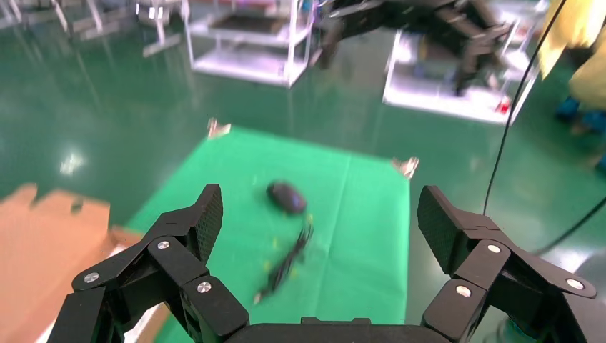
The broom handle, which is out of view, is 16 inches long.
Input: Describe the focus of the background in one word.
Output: Blurry
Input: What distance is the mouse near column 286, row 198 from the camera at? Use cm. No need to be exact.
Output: Looks like 69 centimetres.
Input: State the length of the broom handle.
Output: The broom handle is 16 inches long.
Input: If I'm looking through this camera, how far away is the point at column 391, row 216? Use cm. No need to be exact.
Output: 70 centimetres, roughly.
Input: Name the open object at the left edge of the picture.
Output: It is a brown cardboard box.
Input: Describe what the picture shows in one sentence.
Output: An open black gripper is over a green sheet with a dark computer mouse and its bundled cable on it, with a cardboard box to the left and white shelving in the background.
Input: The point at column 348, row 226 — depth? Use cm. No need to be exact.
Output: 67 centimetres or so.
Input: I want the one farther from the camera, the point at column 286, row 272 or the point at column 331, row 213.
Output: The point at column 331, row 213 is the farther one.
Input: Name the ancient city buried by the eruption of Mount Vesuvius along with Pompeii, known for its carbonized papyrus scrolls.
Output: Herculaneum
